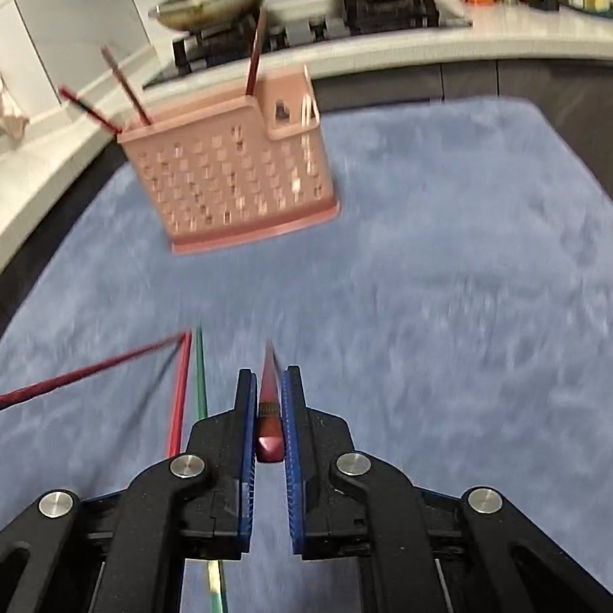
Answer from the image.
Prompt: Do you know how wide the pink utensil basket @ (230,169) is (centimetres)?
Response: about 17.7 cm

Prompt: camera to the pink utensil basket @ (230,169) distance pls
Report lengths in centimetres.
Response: about 38.4 cm

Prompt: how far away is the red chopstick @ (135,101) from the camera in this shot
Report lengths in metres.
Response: about 0.392 m

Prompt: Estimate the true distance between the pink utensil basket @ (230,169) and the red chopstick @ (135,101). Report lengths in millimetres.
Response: about 129 mm

